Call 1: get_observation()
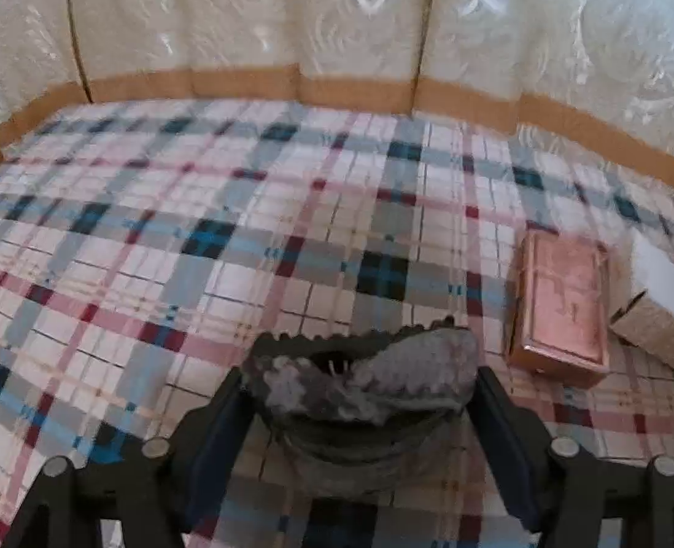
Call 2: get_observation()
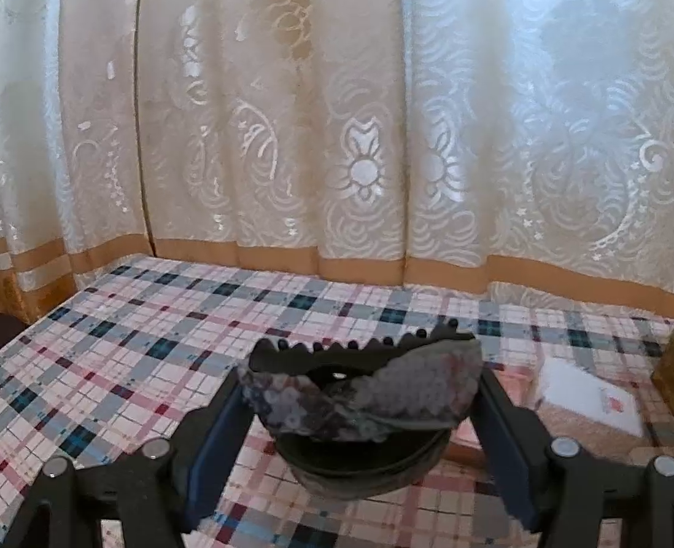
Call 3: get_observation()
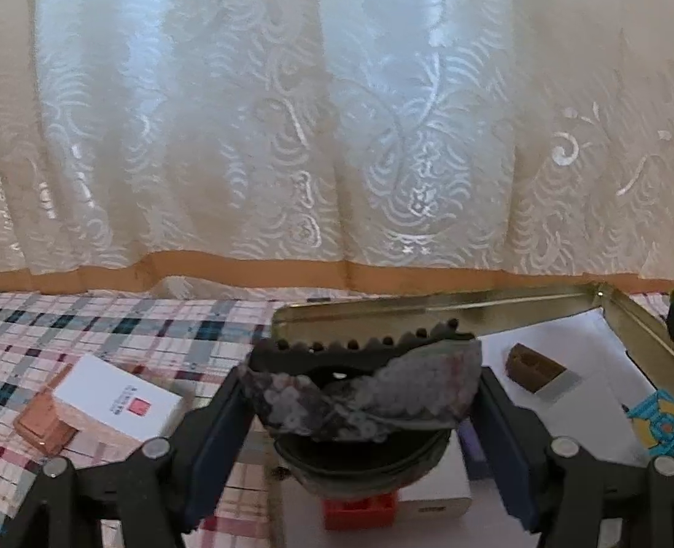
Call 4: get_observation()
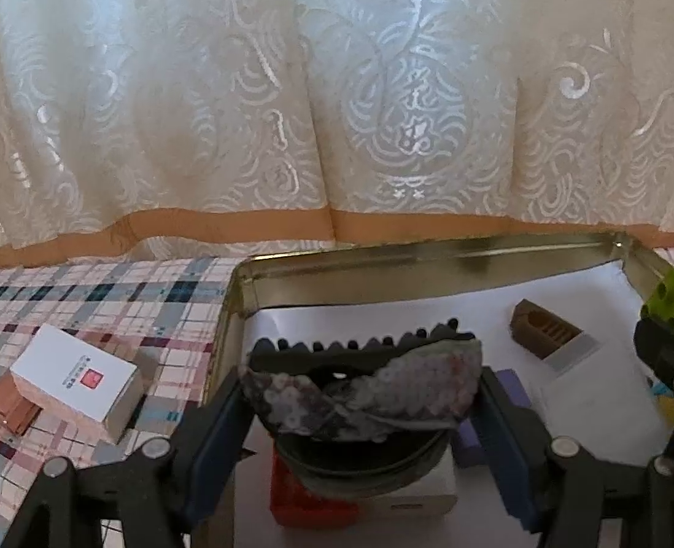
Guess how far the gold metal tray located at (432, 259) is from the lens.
0.230 m
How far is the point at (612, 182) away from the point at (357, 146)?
0.228 m
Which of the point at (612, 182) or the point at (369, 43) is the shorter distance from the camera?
the point at (369, 43)
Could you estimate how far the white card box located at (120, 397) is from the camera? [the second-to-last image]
0.186 m
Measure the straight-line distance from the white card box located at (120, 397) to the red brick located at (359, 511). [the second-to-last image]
0.148 m
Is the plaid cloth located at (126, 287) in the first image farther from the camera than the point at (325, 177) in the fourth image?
no
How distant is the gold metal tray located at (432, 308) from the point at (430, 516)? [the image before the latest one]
0.150 m
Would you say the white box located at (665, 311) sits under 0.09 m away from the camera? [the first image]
no
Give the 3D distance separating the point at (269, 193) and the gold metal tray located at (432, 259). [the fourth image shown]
0.138 m
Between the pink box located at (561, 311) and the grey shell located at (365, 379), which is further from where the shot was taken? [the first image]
the pink box
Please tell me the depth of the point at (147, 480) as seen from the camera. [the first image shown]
0.064 m
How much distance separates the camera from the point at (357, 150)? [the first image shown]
0.228 m
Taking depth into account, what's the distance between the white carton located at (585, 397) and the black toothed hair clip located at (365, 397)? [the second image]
0.163 m
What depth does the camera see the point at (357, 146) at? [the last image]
0.265 m
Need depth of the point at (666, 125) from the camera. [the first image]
0.198 m
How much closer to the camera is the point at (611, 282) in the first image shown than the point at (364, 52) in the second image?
0.135 m
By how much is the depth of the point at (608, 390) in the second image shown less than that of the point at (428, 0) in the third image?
0.032 m
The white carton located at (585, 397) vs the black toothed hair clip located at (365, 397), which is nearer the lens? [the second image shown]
the black toothed hair clip
